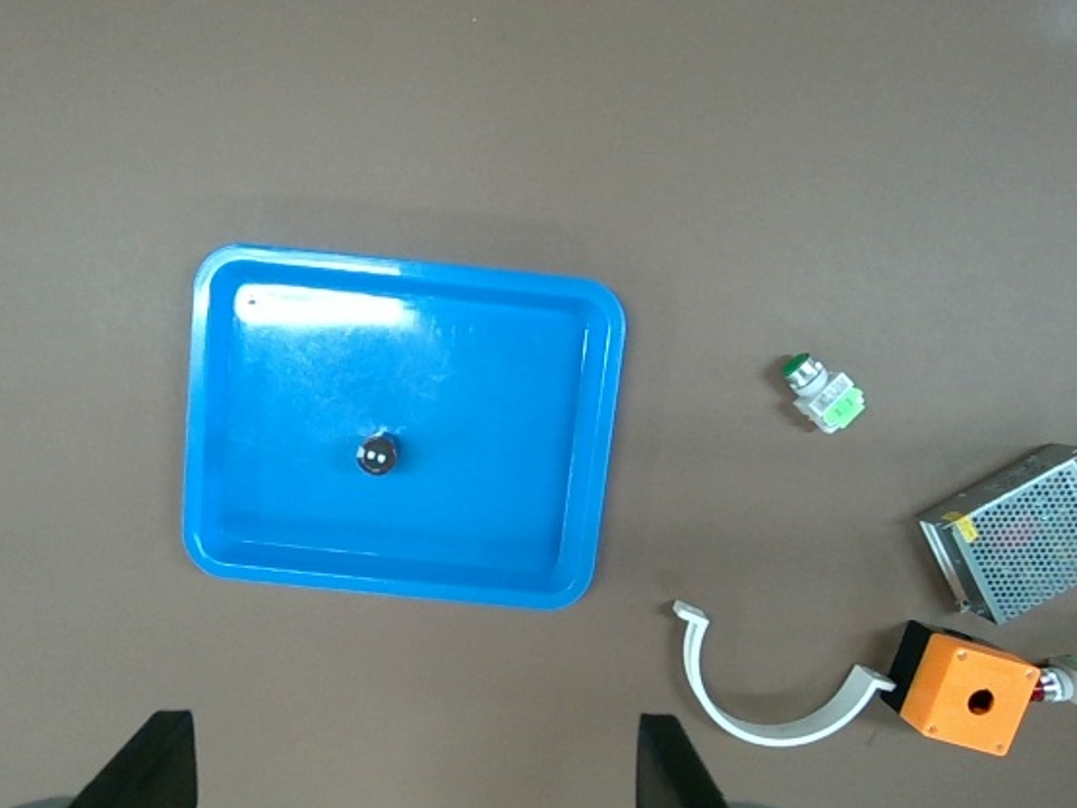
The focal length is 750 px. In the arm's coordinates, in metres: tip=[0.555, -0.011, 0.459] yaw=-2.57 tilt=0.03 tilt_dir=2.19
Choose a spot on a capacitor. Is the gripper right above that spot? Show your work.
Capacitor: pixel (376, 458)
Where the gripper would land: (450, 483)
Gap right in the image ≈ -0.056 m
Gap up in the image ≈ 0.026 m
Image right, in the arm's axes = (cos(yaw), sin(yaw)) = (cos(-2.57), sin(-2.57)) = (-0.841, -0.541)
Image up, in the arm's axes = (-sin(yaw), cos(yaw)) = (0.541, -0.841)
Move = gap right · image right + gap up · image up = -0.056 · (-0.841, -0.541) + 0.026 · (0.541, -0.841) = (0.061, 0.008) m
Goal = tip + move = (0.555, -0.011) + (0.061, 0.008) = (0.616, -0.003) m
Length of the move = √(0.061² + 0.008²) = 0.062 m
Lined up (within 0.02 m)? 0.062 ≥ 0.02, so no
